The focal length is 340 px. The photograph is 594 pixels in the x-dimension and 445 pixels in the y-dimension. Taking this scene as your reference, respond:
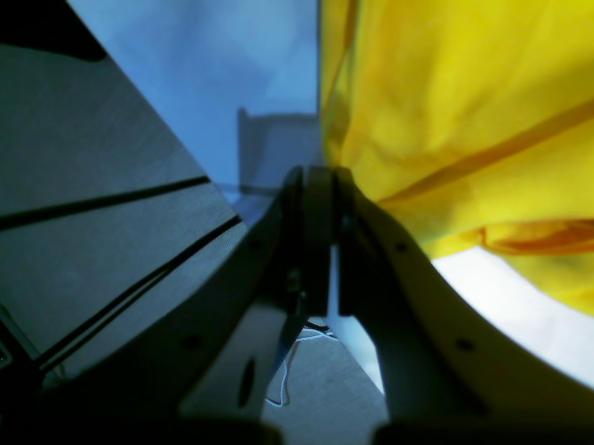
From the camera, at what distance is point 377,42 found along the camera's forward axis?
11.2 centimetres

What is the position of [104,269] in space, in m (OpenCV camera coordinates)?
(-0.644, 0.158, 1.204)

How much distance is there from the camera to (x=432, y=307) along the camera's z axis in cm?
6.2

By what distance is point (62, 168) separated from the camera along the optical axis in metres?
1.13

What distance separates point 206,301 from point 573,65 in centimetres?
12.6

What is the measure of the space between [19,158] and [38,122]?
0.16 metres

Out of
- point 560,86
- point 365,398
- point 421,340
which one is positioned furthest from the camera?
point 365,398

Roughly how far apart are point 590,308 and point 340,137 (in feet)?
0.38

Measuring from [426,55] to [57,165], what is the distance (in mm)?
1298

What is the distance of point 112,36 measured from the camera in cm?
14.4

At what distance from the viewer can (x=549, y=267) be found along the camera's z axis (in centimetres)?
11.9

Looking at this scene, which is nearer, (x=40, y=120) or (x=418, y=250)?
(x=418, y=250)

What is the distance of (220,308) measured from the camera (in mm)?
65

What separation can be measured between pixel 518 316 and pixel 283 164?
11.5 centimetres

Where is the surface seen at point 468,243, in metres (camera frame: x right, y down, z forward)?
(0.066, 0.008, 0.125)

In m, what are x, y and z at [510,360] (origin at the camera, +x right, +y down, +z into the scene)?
(0.034, 0.022, 0.051)

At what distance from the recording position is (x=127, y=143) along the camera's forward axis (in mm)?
1024

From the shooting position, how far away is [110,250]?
116.9 cm

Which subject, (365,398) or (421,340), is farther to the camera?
(365,398)

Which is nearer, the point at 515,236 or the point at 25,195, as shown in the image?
the point at 515,236

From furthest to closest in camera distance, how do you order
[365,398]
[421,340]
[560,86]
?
[365,398] > [560,86] > [421,340]

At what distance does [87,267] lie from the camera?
48.32 inches

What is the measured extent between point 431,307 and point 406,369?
0.055 ft
